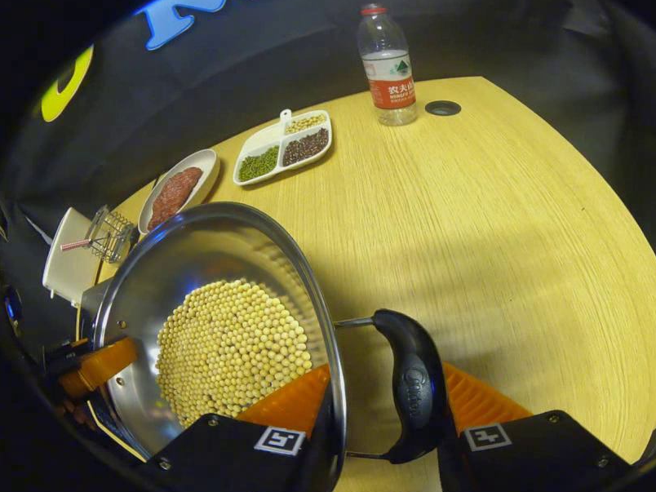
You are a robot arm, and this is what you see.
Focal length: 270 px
1. what depth is the spot at 503,237 at
About 18.8 cm
2. Which of the wooden table at 507,225 and the spot at 374,405 is at the front, depth-wise?
The spot at 374,405
3. Please tell me the depth of the spot at 220,223 as seen from the camera.
About 19.0 cm
4. I'd like the distance from the camera to the pot at 214,250.
About 21.3 cm
5. Need depth of the spot at 210,154 from the camera.
About 45.1 cm
6. I'm checking: the spot at 246,201 further than 30 cm from the camera? Answer yes or no.
Yes
7. camera to the spot at 201,287 distance pls
About 23.3 cm
